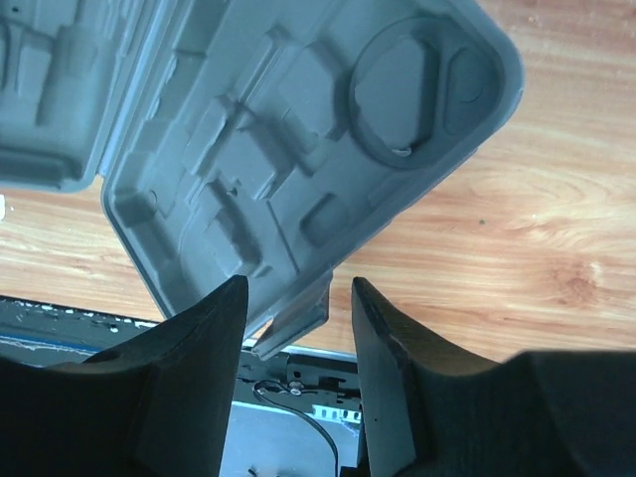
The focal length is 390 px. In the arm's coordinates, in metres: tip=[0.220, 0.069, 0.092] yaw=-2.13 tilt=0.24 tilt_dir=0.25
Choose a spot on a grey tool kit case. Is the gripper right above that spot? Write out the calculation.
Grey tool kit case: pixel (259, 134)
Going straight down, the gripper lands at: (304, 265)
Offset right in the image ~ -0.024 m
Offset up in the image ~ 0.040 m
Image right, in the arm's axes = (cos(yaw), sin(yaw)) = (cos(-2.13), sin(-2.13)) = (-0.531, -0.848)
Image up, in the arm's axes = (-sin(yaw), cos(yaw)) = (0.848, -0.531)
Move = offset right * image right + offset up * image up = -0.024 * (-0.531, -0.848) + 0.040 * (0.848, -0.531) = (0.047, -0.001) m
New position = tip + move = (0.220, 0.069) + (0.047, -0.001) = (0.267, 0.068) m
Distance to move = sqrt(0.047**2 + (-0.001)**2) = 0.047 m
Lined up (within 0.02 m)? 0.047 >= 0.02, so no
